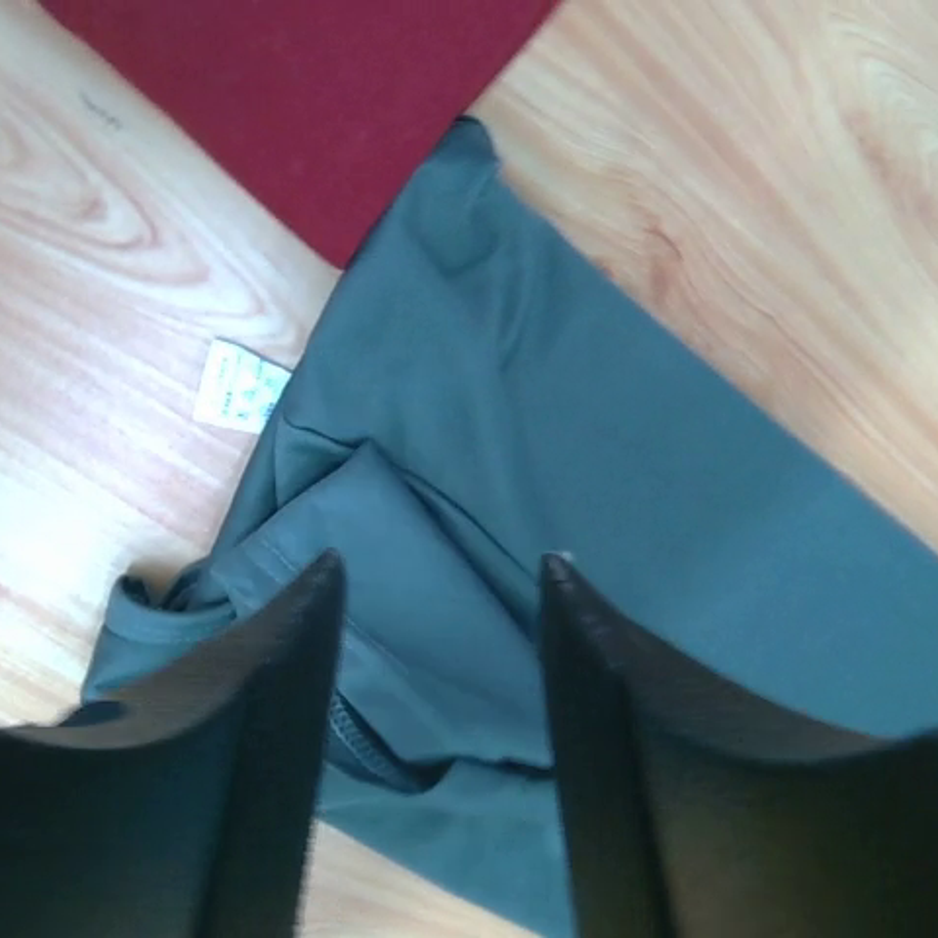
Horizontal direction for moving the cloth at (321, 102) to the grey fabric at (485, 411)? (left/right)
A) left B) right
B
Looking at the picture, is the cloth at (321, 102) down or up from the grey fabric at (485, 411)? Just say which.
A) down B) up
B
